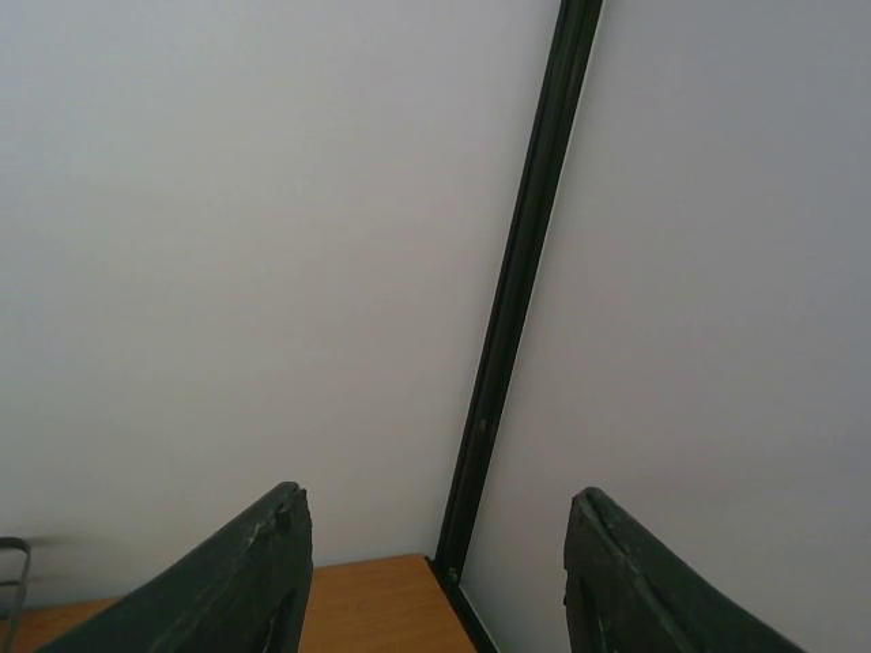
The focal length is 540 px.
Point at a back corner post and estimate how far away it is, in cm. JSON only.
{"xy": [524, 301], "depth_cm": 59.6}
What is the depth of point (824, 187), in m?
0.32
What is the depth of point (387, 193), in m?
0.52
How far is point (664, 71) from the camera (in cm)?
44.2
